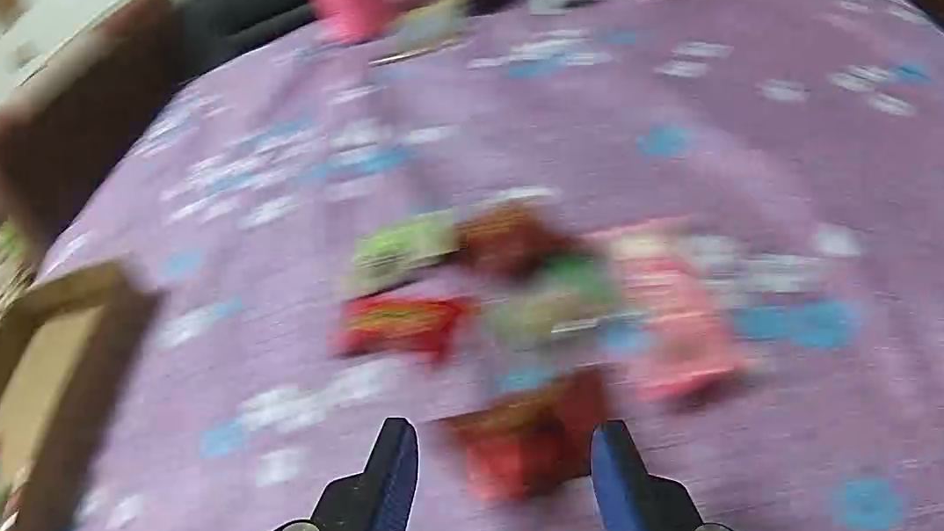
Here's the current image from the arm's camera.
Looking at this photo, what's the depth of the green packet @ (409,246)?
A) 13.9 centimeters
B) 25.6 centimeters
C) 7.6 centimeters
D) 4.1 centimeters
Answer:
B)
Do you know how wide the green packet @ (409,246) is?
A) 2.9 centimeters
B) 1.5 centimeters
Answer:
A)
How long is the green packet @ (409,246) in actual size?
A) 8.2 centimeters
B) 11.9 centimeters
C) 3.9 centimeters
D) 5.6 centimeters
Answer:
D)
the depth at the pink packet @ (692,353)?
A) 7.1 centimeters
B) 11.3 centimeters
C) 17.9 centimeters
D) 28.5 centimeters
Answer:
C)
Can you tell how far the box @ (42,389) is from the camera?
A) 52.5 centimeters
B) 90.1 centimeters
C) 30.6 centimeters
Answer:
C)
